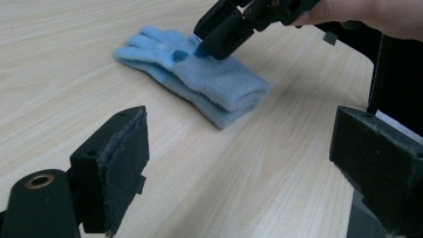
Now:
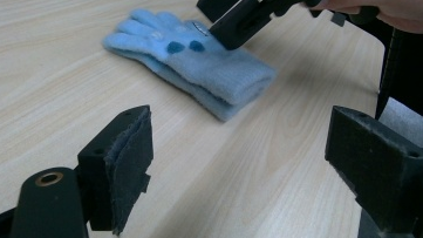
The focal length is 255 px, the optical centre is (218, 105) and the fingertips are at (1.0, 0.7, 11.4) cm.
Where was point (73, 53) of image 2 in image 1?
[85, 65]
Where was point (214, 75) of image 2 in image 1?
[213, 83]
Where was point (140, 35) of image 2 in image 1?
[147, 48]
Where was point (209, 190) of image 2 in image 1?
[209, 193]
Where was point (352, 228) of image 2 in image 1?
[340, 231]
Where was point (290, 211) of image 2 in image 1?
[283, 214]
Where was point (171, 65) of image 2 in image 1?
[175, 72]
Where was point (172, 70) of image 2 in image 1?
[176, 78]
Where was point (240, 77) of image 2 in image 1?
[237, 87]
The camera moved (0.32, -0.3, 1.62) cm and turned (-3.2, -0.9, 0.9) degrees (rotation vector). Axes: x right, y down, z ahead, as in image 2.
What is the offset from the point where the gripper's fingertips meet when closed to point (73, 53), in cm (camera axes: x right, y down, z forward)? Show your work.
Match in image 1: (85, 65)
Lens distortion: small
Without the rotation = (85, 65) rotated by (3.2, 0.9, -0.9) degrees = (88, 53)
Parallax in x = 88 - 73 = 15 px
Pixels from centre = 88 - 218 = -130 px
Depth = (focal length * move right - pixels from centre * move ahead) / parallax = (255 * 0.32 - (-130) * 1.62) / 15 = (81.6 - (-210.6)) / 15 = 292.2 / 15 = 19.5 cm
Right of the camera = (x - centre x) * depth / focal length = (73 - 218) * 19.5 / 255 = -11.1 cm
Down from the camera = (y - centre y) * depth / focal length = (53 - 105) * 19.5 / 255 = -4.0 cm
From the fingertips = (right, down, depth) - fingertips = (-11.1, -4.0, 19.5) - (1.0, 0.7, 11.4) = (-12.1, -4.7, 8.1) cm
Would the fingertips close on that exact spot? no
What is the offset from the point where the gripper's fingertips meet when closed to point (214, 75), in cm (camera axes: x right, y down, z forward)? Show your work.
Match in image 1: (213, 83)
Lens distortion: small
Without the rotation = (213, 83) rotated by (3.2, 0.9, -0.9) degrees = (217, 69)
Parallax in y = 69 - 75 = -6 px, too small to triangulate
Depth ~ 18.5 cm
Right of the camera = (x - centre x) * depth / focal length = (214 - 218) * 18.5 / 255 = -0.3 cm
Down from the camera = (y - centre y) * depth / focal length = (75 - 105) * 18.5 / 255 = -2.2 cm
From the fingertips = (right, down, depth) - fingertips = (-0.3, -2.2, 18.5) - (1.0, 0.7, 11.4) = (-1.3, -2.9, 7.1) cm
Would the fingertips close on that exact spot? no
